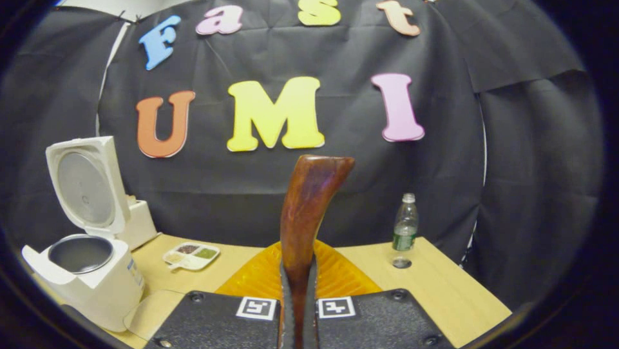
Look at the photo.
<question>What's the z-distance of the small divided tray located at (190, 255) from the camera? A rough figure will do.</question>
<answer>Approximately 51cm</answer>
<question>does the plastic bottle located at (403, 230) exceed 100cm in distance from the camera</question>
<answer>No</answer>
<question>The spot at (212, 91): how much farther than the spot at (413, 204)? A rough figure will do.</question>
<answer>Approximately 22cm</answer>
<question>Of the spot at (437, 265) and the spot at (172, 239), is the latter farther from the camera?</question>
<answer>Yes</answer>
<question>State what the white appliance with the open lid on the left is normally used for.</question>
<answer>Cooking rice</answer>
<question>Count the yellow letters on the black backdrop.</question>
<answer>There are two yellow letters on the backdrop.</answer>
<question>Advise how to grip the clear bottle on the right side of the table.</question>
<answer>Grip it gently around the middle and keep it upright so that it isn't crushed or tipped over.</answer>
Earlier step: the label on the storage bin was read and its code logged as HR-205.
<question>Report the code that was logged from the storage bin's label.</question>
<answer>The code logged from the storage bin's label was HR-205.</answer>
